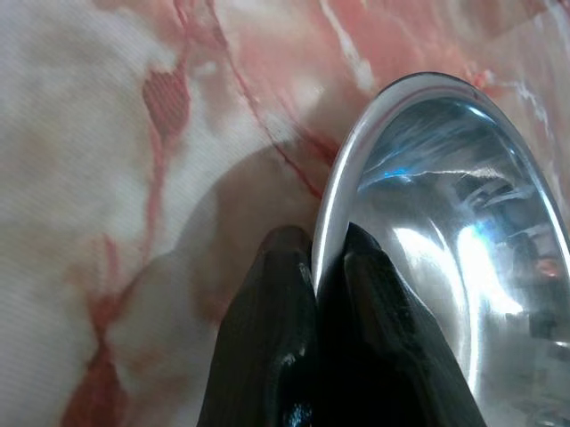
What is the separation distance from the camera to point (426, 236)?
0.540 feet

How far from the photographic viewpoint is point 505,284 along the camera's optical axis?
0.176 m

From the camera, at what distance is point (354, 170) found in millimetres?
89

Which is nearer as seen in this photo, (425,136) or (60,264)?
(60,264)

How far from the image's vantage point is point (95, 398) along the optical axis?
8.3cm

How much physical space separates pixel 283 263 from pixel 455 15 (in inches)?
9.45

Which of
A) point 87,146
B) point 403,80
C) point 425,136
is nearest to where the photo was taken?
point 87,146

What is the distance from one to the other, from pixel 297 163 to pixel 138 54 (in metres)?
0.062

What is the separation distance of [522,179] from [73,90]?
176 millimetres

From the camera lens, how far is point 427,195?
0.161 metres

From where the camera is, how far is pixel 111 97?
0.312 feet

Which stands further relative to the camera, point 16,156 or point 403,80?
point 403,80

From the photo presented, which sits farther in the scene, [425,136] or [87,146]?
[425,136]

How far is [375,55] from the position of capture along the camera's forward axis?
16.8 centimetres

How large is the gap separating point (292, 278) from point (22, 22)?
88 millimetres

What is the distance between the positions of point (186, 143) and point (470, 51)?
0.217m

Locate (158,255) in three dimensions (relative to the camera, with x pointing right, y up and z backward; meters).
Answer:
(-0.035, -0.010, -0.096)

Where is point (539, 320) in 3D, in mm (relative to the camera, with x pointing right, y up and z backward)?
(119, -49, -170)

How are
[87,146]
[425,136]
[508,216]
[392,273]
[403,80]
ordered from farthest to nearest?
[508,216], [425,136], [403,80], [87,146], [392,273]

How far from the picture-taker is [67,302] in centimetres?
8.2

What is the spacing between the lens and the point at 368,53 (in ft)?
0.542

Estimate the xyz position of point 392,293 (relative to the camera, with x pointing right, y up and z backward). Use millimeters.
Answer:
(19, -14, -66)

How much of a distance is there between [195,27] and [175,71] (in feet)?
0.059
